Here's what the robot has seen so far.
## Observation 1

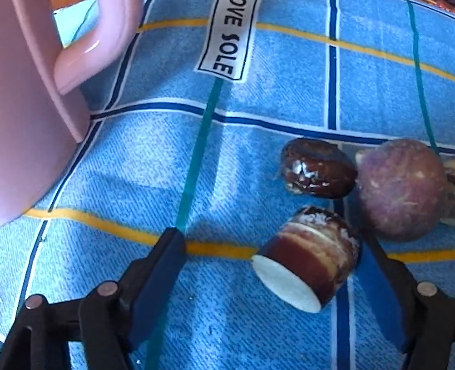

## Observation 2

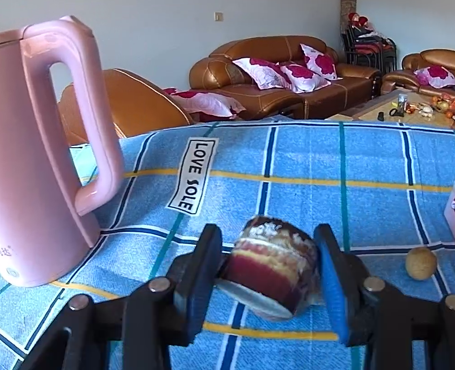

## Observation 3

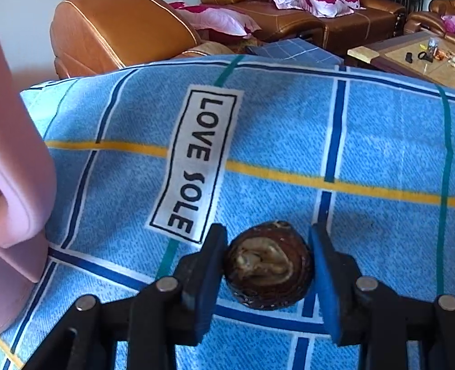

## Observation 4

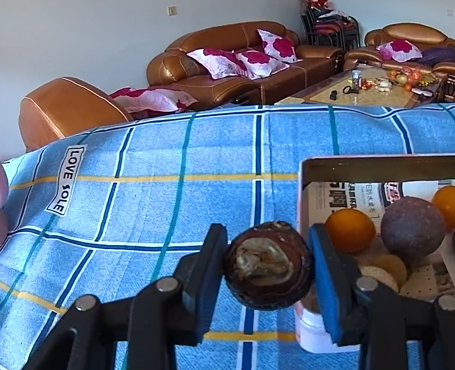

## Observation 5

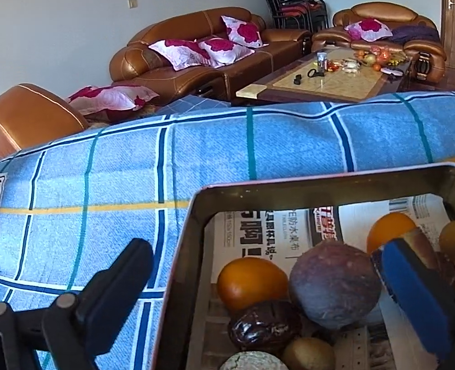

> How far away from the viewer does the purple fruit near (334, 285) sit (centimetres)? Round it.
12 cm
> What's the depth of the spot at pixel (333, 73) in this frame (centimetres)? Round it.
144 cm
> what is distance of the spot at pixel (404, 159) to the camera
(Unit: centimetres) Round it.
20 cm
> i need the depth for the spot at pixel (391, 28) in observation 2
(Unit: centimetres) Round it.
312 cm
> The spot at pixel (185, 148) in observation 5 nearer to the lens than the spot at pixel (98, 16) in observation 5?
yes
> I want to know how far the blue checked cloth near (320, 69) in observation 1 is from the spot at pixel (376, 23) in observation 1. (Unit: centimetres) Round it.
8 cm
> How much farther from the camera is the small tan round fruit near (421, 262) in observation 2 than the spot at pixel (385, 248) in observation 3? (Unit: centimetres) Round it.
4 cm
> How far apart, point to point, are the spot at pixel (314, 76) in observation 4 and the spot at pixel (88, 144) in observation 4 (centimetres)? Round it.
265 cm
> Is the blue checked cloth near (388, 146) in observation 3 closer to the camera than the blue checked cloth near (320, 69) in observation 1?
yes
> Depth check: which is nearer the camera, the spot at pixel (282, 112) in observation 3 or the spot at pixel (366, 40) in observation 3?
the spot at pixel (282, 112) in observation 3
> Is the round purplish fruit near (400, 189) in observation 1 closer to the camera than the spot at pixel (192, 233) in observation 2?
yes
